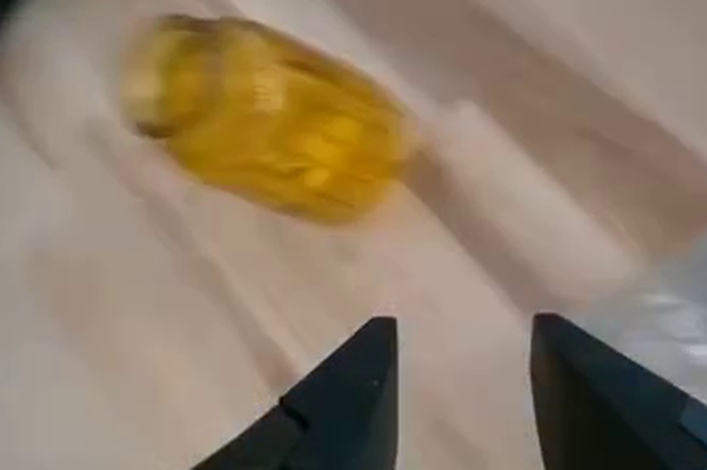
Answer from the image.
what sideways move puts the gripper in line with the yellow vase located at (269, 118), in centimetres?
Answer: About 5.1 centimetres left, I think.
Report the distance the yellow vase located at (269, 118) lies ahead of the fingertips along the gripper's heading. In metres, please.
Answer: Around 0.109 metres forward.
